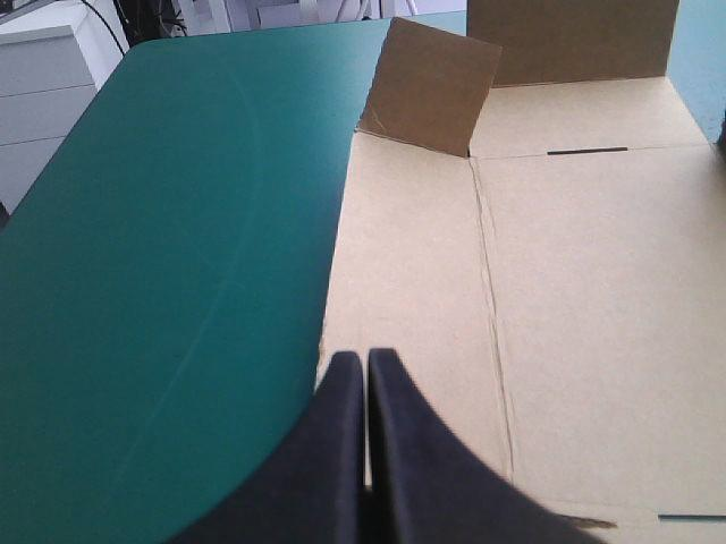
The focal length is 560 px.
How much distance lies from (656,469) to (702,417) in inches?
1.50

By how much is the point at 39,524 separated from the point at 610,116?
0.446 meters

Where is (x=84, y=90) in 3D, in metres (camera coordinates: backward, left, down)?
(-1.521, 0.735, -0.415)

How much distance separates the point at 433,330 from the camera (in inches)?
11.69

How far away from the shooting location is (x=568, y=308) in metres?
0.305

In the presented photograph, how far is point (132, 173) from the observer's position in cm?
49.3

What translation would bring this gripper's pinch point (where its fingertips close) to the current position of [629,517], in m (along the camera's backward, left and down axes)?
(-0.117, -0.111, 0.083)

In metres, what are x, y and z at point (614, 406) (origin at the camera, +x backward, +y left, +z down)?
(-0.267, -0.121, 0.077)

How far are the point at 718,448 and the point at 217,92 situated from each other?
52.6cm

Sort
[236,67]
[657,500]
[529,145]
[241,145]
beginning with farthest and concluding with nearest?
[236,67] → [241,145] → [529,145] → [657,500]

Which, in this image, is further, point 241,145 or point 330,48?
point 330,48

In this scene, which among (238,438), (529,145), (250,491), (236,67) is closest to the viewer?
(250,491)

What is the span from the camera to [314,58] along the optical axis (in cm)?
63.7

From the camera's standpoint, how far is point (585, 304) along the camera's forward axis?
306 millimetres

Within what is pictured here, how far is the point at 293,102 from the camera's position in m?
0.564

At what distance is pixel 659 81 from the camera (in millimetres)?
463

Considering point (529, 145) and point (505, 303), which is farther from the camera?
point (529, 145)

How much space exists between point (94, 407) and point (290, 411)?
0.369 ft

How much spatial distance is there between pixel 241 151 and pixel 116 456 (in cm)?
28.6

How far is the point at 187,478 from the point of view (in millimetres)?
281

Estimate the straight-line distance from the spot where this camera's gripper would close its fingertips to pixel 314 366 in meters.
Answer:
0.209

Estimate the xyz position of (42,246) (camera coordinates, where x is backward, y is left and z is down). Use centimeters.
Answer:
(-43.1, 24.0, 0.2)

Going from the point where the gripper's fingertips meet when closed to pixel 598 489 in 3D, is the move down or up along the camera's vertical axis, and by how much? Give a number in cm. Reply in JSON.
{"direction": "down", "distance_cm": 7.4}

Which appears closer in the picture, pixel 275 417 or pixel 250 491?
pixel 250 491

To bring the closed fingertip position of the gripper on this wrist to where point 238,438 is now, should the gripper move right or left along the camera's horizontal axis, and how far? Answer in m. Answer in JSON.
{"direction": "left", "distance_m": 0.064}

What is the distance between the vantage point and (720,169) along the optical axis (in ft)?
1.257
